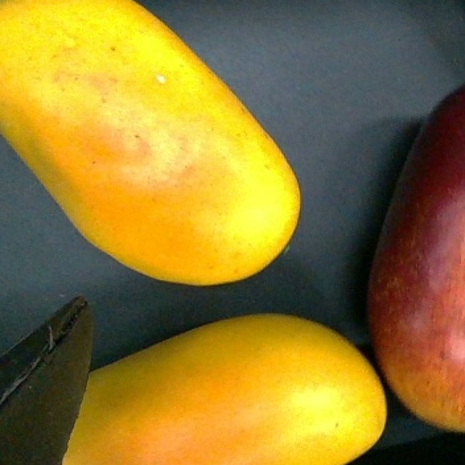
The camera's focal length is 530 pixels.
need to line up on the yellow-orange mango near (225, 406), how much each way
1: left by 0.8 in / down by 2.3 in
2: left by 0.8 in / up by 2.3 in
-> 1
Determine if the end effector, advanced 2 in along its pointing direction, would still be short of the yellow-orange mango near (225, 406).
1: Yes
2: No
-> 2
